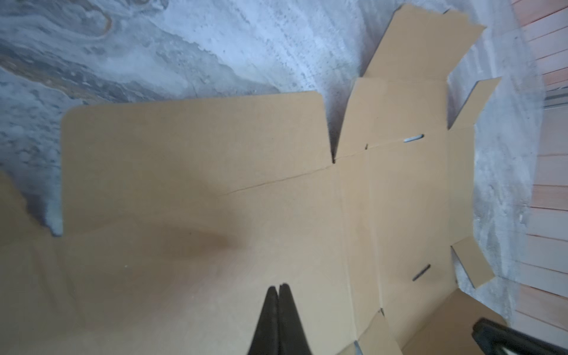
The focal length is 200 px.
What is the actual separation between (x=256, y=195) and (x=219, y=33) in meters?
0.09

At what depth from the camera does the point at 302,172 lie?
137 millimetres

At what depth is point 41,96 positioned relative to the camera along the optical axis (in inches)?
3.17

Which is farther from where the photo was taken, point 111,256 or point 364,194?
point 364,194

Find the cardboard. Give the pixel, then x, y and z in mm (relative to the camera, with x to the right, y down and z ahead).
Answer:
[200,184], at (-42, 1, 107)

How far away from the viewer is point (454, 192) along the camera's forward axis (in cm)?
26.4

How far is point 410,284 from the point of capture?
224 mm

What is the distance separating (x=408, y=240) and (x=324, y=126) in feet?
0.53

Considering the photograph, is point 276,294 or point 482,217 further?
point 482,217

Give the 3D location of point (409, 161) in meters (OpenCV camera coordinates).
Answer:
(0.138, -0.021, 0.209)

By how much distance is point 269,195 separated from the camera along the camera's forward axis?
12.7 cm

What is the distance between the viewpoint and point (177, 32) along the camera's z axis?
0.335 feet

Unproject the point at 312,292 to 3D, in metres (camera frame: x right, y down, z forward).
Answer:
(0.025, 0.075, 0.146)

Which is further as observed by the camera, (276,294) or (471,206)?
(471,206)

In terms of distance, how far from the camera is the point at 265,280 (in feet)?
0.42

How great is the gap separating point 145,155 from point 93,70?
0.04 m

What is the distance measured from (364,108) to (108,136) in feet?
0.49

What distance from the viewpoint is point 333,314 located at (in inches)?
6.21
